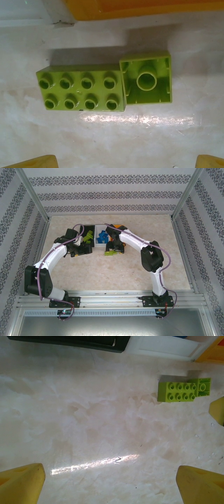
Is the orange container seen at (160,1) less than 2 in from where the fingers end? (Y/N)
N
